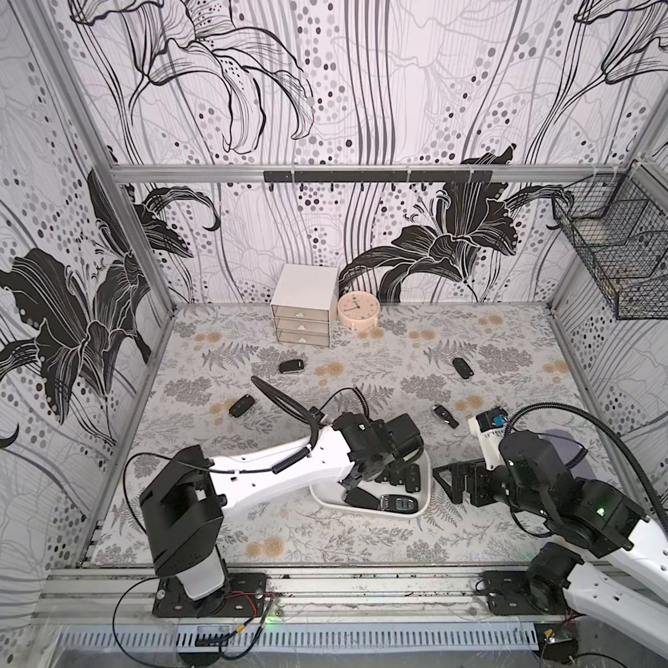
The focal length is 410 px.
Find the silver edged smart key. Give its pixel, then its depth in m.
(402, 504), 0.845 m
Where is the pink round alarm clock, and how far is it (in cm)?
(356, 311), 118.6 cm
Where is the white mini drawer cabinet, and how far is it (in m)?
(303, 300), 1.050 m
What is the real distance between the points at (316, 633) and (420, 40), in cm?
109.3
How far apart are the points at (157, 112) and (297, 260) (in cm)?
47.0
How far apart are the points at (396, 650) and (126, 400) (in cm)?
83.1
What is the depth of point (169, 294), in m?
1.229
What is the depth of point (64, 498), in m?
0.824
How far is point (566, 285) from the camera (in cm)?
118.6
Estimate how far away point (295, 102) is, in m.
0.838
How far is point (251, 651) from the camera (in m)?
0.701
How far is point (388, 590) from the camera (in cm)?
76.2
